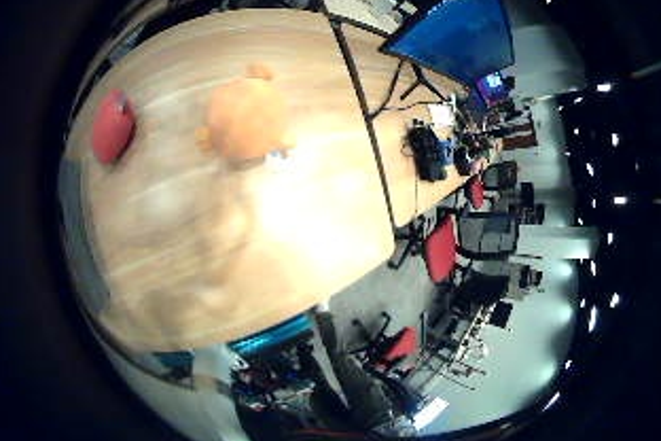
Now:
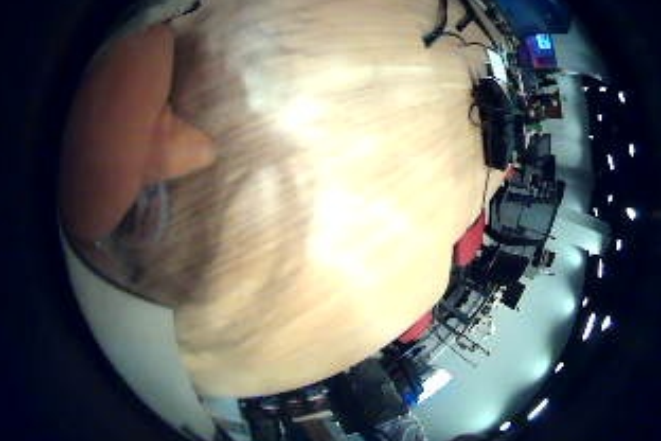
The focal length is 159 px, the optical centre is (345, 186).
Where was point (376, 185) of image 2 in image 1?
[343, 169]
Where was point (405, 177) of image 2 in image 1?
[353, 168]
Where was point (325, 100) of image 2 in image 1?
[329, 144]
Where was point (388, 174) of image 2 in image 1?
[347, 167]
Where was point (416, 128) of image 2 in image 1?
[357, 153]
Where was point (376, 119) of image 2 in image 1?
[343, 150]
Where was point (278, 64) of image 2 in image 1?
[319, 133]
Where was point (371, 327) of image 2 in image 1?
[345, 245]
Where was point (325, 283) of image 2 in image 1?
[325, 200]
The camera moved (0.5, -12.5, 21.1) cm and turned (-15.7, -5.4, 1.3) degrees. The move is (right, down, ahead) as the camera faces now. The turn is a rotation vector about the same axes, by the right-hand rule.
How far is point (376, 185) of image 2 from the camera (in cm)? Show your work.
Match in image 1: (343, 169)
Lens distortion: small
Corrected for the turn = (343, 169) rotated by (15.7, 5.4, -1.3) degrees = (358, 122)
Disparity in y = 122 - 185 = -63 px
Pixels from centre = 122 - 186 = -64 px
Depth = (focal length * move down - pixels from centre * move ahead) / disparity = (159 * (-12.5) - (-64) * 21.1) / (-63) = (-1987.5 - (-1350.4)) / (-63) = -637.1 / (-63) = 10.1 cm
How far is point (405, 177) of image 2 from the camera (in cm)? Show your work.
Match in image 1: (353, 168)
Lens distortion: small
Corrected for the turn = (353, 168) rotated by (15.7, 5.4, -1.3) degrees = (368, 120)
Disparity in y = 120 - 177 = -57 px
Pixels from centre = 120 - 186 = -66 px
Depth = (focal length * move down - pixels from centre * move ahead) / disparity = (159 * (-12.5) - (-66) * 21.1) / (-57) = (-1987.5 - (-1392.6)) / (-57) = -594.9 / (-57) = 10.4 cm
